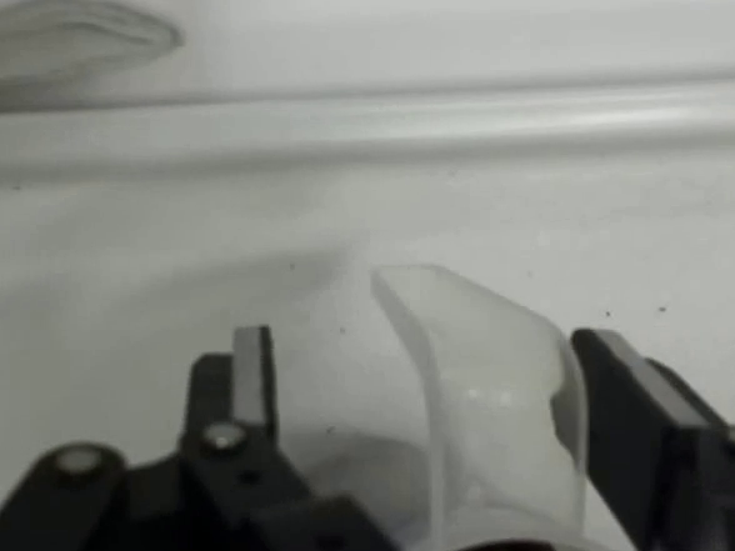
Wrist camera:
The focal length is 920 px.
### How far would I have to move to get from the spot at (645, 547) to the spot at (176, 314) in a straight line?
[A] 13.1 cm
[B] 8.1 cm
A

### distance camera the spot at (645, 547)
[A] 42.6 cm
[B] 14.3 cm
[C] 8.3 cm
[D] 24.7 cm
B

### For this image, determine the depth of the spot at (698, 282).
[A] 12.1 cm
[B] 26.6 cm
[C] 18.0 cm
B

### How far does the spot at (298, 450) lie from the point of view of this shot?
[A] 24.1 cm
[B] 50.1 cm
A

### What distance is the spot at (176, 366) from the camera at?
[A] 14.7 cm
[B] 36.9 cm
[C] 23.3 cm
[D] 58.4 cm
C

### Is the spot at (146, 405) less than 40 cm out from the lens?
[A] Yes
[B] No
A

